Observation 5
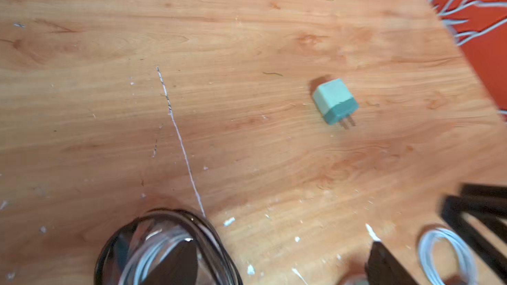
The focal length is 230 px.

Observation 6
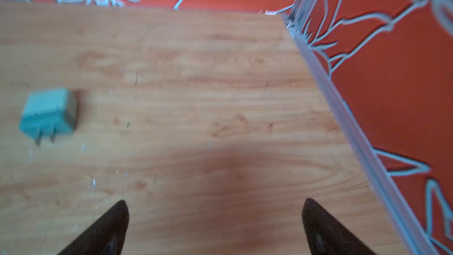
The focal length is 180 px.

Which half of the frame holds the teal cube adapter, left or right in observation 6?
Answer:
Left
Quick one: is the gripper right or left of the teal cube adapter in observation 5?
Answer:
Left
